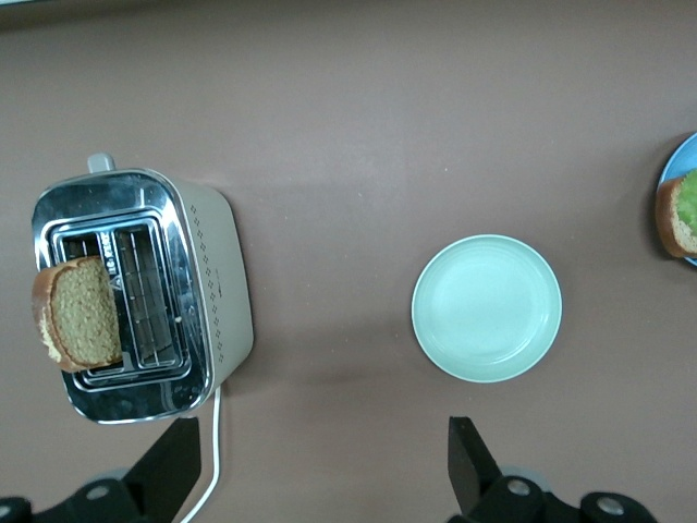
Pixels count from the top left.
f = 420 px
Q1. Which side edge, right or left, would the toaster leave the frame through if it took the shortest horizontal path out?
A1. left

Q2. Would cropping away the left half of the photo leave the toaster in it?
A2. no

